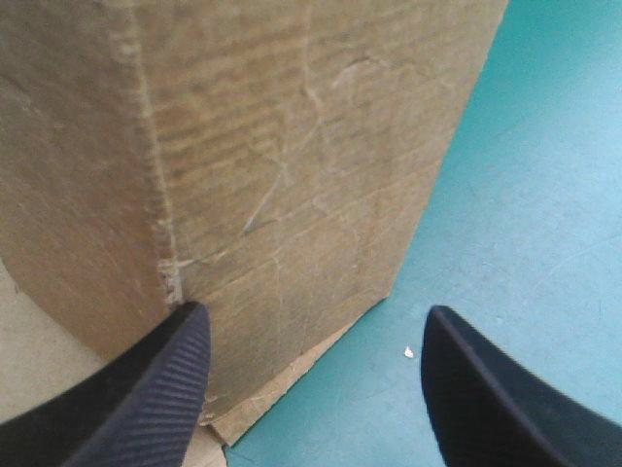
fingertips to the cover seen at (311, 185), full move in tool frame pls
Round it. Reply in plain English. Shift 0.00 metres to the left, 0.04 metres up and 0.01 metres forward.
